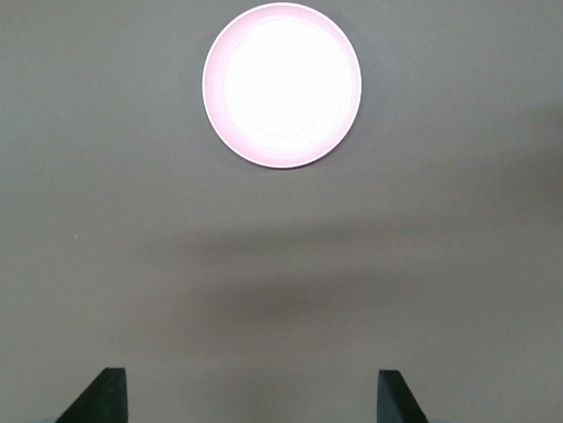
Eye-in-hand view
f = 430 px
What's the z-distance of the point at (345,236) from the camera? Measure in inches. -> The distance between the lens and the point at (345,236) is 22.9 inches.
I need to know: is the pink plate at pixel (282,84) over 40 inches from the camera? -> No
Is the point at (128,171) out past 10 inches from the camera? -> Yes
Can you estimate how far the pink plate at pixel (282,84) is from the point at (320,14)? Measure in inches. -> The segment joining the point at (320,14) and the pink plate at pixel (282,84) has a length of 3.7 inches.
